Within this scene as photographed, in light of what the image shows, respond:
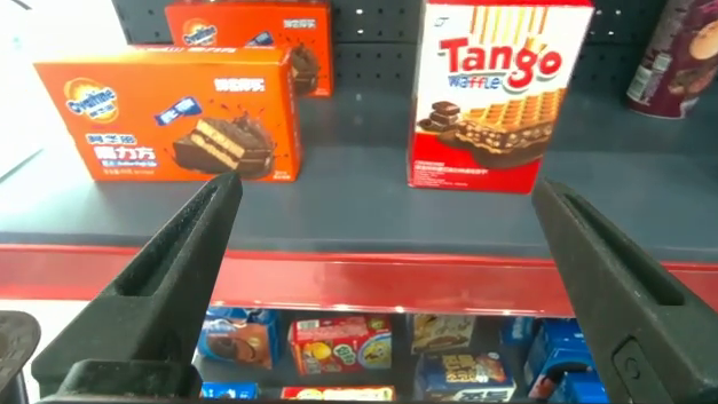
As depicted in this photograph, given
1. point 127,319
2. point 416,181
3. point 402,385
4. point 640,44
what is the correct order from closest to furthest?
point 127,319, point 416,181, point 640,44, point 402,385

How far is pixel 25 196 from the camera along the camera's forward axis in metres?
0.29

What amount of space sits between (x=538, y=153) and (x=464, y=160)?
0.06 m

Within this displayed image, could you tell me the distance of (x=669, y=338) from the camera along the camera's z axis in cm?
6.8

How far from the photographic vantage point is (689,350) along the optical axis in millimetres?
65

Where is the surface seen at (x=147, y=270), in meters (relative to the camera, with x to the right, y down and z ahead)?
(-0.048, 0.015, 0.083)

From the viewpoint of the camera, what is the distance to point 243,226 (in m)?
0.27

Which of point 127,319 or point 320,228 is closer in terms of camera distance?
point 127,319

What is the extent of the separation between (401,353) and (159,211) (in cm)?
49.2

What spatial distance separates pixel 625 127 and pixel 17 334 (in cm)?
57.9

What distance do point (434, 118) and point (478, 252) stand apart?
101 millimetres

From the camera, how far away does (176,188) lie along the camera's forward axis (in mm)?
311

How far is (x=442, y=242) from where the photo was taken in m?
0.26

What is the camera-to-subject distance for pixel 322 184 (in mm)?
315

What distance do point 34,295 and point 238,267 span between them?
0.16m

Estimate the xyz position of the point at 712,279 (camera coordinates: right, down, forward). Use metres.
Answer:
(0.241, 0.053, 0.252)

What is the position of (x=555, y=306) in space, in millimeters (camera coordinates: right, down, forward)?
(137, 73, 258)

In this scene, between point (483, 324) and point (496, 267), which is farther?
point (483, 324)

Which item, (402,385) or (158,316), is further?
(402,385)

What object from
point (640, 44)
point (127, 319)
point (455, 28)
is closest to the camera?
point (127, 319)

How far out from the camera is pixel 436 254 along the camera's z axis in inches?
10.22

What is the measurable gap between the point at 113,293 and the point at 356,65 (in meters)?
0.45

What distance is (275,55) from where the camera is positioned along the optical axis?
0.27 m
